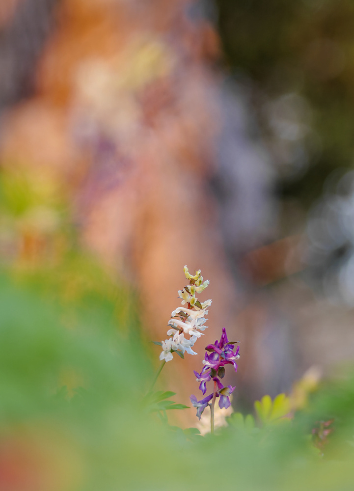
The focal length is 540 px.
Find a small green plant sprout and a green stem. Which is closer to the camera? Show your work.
Small green plant sprout: pixel (273, 409), depth ≈ 38.5 cm
Green stem: pixel (212, 409), depth ≈ 34.4 cm
Compare the depths: 34.4 < 38.5
Closer: green stem
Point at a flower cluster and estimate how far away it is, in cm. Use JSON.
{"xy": [186, 319], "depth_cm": 36.3}
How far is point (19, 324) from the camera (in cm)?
22.3
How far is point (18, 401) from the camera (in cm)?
21.1
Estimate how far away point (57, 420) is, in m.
0.21
